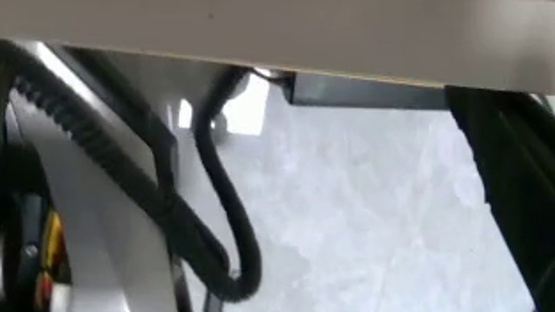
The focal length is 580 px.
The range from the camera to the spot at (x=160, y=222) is 0.487 m.
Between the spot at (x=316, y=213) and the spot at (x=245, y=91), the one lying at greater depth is the spot at (x=316, y=213).
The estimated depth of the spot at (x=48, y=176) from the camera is 0.438 m.
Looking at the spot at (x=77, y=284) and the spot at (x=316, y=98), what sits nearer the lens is the spot at (x=77, y=284).
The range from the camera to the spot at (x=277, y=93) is 0.698 m.
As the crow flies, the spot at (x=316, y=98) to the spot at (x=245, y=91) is 0.084 m.
